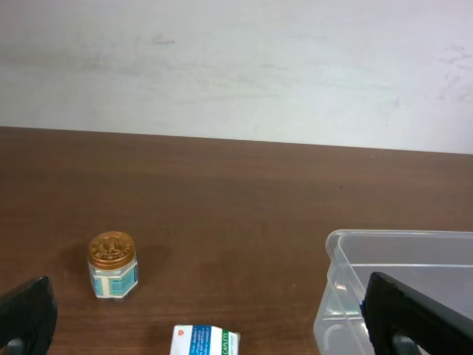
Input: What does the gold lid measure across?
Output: approx. 3.8 cm
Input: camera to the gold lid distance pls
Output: approx. 27.6 cm
